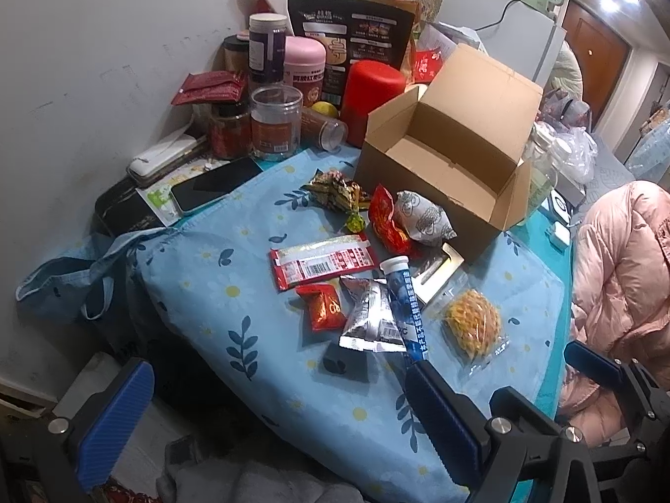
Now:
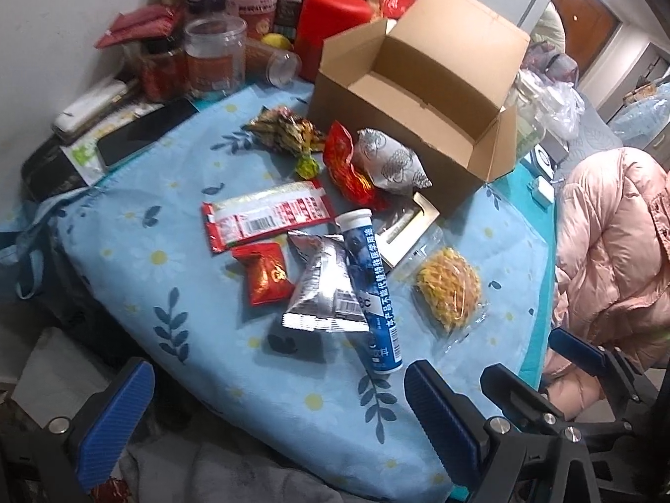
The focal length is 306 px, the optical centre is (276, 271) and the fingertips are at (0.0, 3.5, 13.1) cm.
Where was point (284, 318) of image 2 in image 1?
[340, 339]
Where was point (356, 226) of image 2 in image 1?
[396, 270]
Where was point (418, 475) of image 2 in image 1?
[447, 482]
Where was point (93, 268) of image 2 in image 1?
[171, 296]
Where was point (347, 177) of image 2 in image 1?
[388, 231]
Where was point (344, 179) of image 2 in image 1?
[386, 233]
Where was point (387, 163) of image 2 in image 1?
[421, 219]
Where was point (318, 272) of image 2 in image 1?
[367, 306]
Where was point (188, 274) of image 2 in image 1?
[258, 306]
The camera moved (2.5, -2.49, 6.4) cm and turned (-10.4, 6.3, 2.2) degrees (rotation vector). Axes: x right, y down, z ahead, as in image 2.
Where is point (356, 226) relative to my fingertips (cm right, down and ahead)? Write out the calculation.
In image 1: (396, 270)
Lens distortion: small
With the camera's turn undone = (396, 270) rotated by (10.4, -6.3, -2.2) degrees = (359, 211)
Shift in y = 211 - 226 = -15 px
Pixels from centre = 211 - 271 = -60 px
Depth = (focal length * move down - pixels from centre * move ahead) / shift = (306 * (-2.49) - (-60) * 6.4) / (-15) = (-761.94 - (-384)) / (-15) = -377.94 / (-15) = 25.2 cm
Right of the camera: about 6.8 cm
Down from the camera: about -3.8 cm
From the fingertips = (right, down, depth) - fingertips = (6.8, -3.8, 25.2) - (0.0, 3.5, 13.1) = (6.8, -7.3, 12.1) cm
If I closed now, would that point be between the fingertips? no
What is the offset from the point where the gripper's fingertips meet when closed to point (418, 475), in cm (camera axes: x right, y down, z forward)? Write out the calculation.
In image 1: (447, 482)
Lens distortion: too large to triangulate
Depth: about 23.0 cm
Right of the camera: about 14.2 cm
Down from the camera: about 20.4 cm
From the fingertips = (right, down, depth) - fingertips = (14.2, 20.4, 23.0) - (0.0, 3.5, 13.1) = (14.2, 16.9, 9.9) cm
If I closed now, would that point be between the fingertips? no
